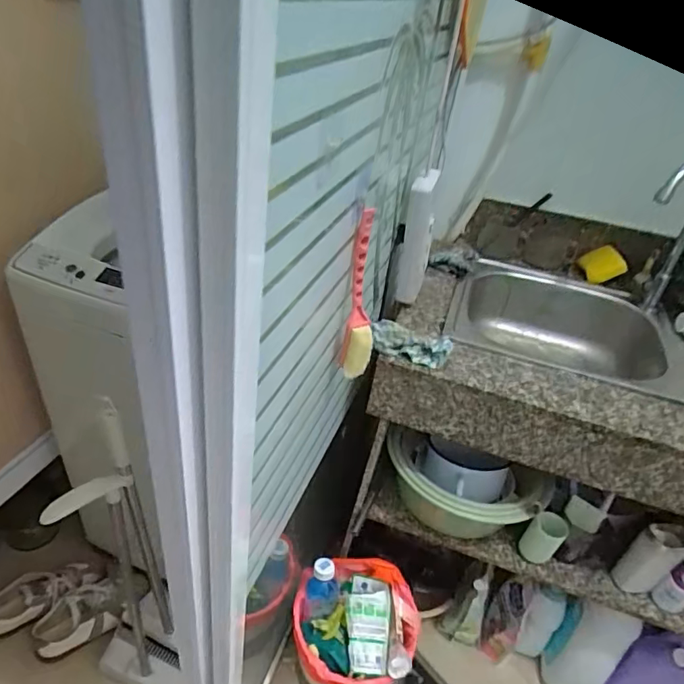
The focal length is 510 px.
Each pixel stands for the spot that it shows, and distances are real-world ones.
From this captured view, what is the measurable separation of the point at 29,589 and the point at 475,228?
132.5 cm

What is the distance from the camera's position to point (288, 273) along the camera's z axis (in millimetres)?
418

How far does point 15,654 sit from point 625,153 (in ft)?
5.408

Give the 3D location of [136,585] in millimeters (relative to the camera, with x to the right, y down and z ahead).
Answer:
(-490, 581, 1120)

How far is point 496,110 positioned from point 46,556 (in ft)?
4.876

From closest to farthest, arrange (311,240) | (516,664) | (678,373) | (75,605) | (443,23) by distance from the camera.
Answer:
(311,240) → (443,23) → (678,373) → (75,605) → (516,664)

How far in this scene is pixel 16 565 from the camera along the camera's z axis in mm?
1142

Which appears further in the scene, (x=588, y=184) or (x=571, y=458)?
(x=588, y=184)

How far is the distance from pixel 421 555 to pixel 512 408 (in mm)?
548

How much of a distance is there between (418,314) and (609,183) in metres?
0.540

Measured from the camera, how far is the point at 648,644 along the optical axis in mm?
1092

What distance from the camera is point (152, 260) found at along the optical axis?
30.9cm

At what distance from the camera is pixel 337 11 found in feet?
1.353

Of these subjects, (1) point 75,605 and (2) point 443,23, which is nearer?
(2) point 443,23

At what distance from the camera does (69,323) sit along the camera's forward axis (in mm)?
803

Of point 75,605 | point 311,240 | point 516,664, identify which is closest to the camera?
point 311,240

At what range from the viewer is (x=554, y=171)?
117.1 centimetres

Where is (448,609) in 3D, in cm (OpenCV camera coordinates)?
(25.1, 64.2, 119.1)

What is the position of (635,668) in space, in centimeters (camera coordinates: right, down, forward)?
(64.1, 72.2, 112.3)

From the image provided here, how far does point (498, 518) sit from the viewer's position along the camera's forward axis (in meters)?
0.904

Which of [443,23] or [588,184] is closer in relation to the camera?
[443,23]

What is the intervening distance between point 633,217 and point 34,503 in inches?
61.18

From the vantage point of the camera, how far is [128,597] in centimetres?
109.3
